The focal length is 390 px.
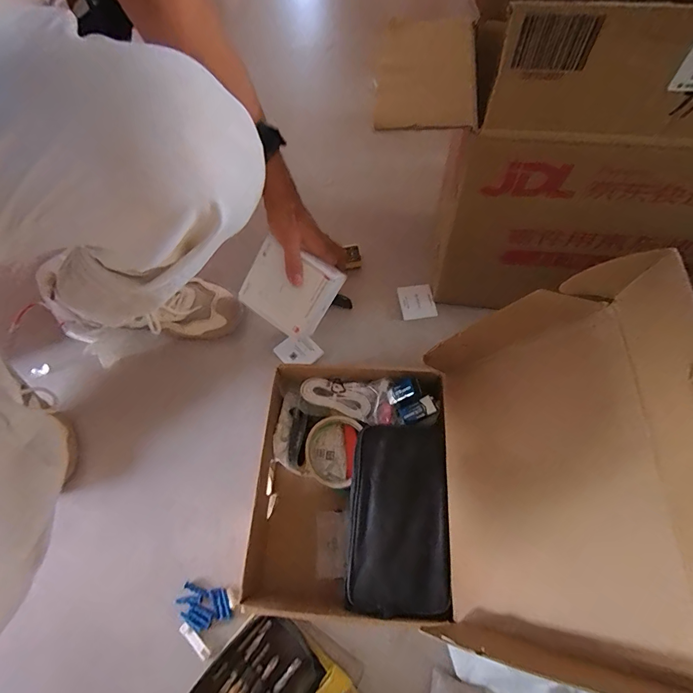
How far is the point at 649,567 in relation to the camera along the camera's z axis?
27.4 centimetres

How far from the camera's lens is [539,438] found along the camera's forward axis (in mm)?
381

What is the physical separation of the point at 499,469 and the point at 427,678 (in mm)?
251

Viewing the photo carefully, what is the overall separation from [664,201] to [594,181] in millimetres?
80

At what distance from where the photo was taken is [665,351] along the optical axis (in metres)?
0.286

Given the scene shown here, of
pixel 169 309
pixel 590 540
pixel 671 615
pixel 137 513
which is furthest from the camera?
pixel 169 309

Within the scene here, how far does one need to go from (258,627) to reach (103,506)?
26.4 cm

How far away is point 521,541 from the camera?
1.201 ft

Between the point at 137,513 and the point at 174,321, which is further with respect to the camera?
the point at 174,321

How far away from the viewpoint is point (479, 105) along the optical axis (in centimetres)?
40.2

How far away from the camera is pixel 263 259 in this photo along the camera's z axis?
1.775 feet

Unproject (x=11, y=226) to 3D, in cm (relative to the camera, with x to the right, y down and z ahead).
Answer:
(-26.9, -9.7, 31.7)

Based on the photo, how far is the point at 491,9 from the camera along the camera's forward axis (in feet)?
1.469

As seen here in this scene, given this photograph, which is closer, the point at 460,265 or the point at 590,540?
the point at 590,540

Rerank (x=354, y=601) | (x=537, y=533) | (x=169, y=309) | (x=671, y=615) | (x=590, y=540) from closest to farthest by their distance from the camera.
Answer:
(x=671, y=615) < (x=590, y=540) < (x=537, y=533) < (x=354, y=601) < (x=169, y=309)

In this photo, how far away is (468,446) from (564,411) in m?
0.119

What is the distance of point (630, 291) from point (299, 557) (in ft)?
1.511

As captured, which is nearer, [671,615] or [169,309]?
[671,615]

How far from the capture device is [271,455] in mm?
527

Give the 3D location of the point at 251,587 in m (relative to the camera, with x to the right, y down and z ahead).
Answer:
(-0.115, 0.293, 0.479)

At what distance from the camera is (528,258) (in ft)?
1.726

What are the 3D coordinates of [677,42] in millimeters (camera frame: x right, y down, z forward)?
(247, -227, 294)

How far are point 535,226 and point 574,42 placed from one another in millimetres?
196
